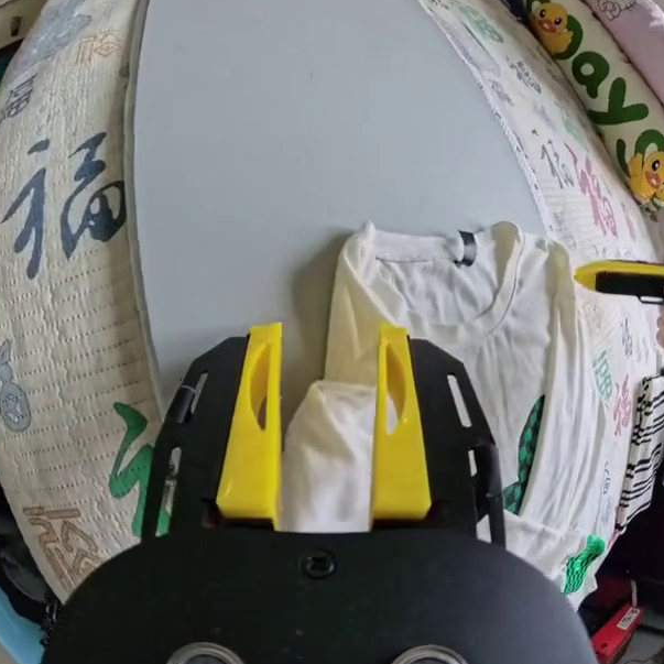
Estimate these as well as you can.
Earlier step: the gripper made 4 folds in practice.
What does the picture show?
A gripper with yellow fingers is over a white garment lying on a grey board, with patterned bedding around it.
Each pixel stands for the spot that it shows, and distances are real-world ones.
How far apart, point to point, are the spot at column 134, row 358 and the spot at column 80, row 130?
I get 19.6 centimetres.
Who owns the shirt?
I can't tell from the photo who owns it.
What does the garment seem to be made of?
Soft, thin fabric
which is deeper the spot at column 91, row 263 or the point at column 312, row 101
The point at column 312, row 101 is the more distant one.
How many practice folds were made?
The gripper made 4 practice folds.
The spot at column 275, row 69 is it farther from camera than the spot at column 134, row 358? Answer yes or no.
Yes.
